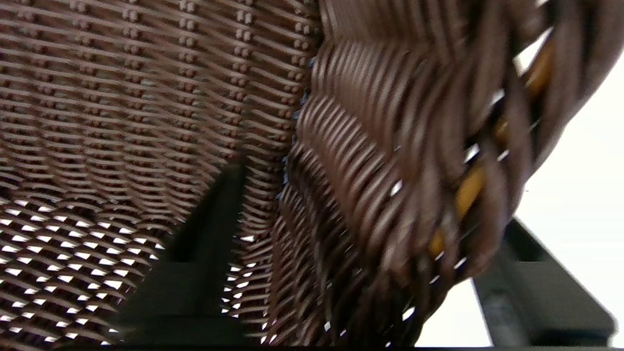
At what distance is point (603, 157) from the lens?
197 mm

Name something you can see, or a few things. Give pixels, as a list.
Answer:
- dark brown basket (122, 97)

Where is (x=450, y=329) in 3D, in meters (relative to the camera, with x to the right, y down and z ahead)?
(0.123, 0.136, 0.280)

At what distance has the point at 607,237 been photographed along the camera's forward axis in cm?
22.3

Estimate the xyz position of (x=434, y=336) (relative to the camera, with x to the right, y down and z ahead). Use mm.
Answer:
(111, 144, 285)

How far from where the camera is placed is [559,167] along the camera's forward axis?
20.2 cm

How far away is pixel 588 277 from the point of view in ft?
0.793

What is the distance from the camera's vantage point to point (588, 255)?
0.760 ft

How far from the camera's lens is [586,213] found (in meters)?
0.216

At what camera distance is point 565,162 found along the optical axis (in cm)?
20.0

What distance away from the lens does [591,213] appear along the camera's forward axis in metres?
0.216
